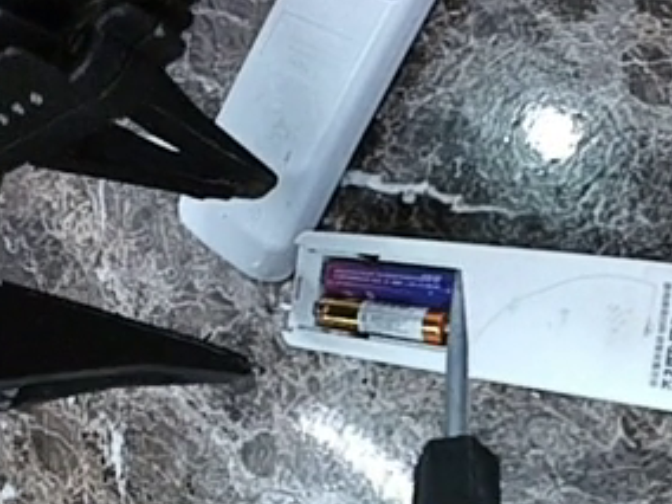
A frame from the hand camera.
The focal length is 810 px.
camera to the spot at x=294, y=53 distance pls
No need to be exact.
Around 263 mm

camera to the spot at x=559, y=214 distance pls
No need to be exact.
Around 220 mm

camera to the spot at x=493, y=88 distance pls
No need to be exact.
Around 238 mm

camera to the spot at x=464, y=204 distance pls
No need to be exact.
Around 238 mm

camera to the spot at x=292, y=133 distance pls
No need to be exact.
Around 258 mm

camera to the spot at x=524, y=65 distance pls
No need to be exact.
Around 233 mm

